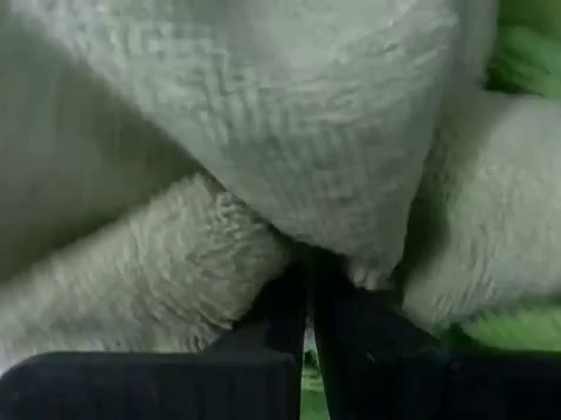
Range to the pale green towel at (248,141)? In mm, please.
75
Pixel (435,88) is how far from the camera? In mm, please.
75
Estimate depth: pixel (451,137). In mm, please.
89
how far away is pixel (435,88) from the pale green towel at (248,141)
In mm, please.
38
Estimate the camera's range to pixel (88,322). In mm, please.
89
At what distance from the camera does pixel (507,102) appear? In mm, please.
91
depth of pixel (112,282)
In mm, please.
86
